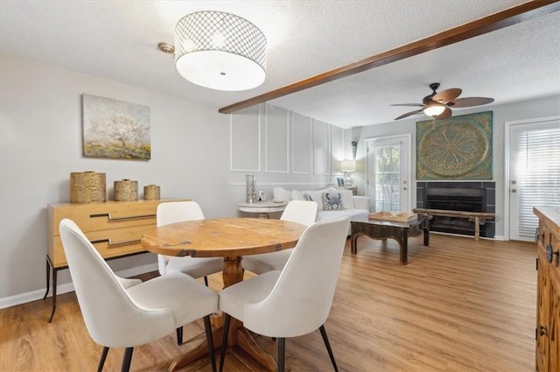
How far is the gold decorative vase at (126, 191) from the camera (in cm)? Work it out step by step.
Edge pixels: (113, 190), (138, 190)
True size ≈ 24.8 cm
Size in pixels = 138 - 113 = 25 px
Focal length ≈ 260 px
Depth = focal length · true size / size in pixels = 260 · 24.8 / 25 = 257.9 cm
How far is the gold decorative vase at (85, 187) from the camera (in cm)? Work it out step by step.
Edge pixels: (69, 187), (106, 187)
True size ≈ 33.0 cm
Size in pixels = 106 - 69 = 37 px
Depth = focal length · true size / size in pixels = 260 · 33.0 / 37 = 231.9 cm
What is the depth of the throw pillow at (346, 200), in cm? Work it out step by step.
Edge pixels: (345, 189), (348, 209)
True size ≈ 36.5 cm
Size in pixels = √((348 - 345)² + (209 - 189)²) = 20 px
Depth = focal length · true size / size in pixels = 260 · 36.5 / 20 = 474.5 cm
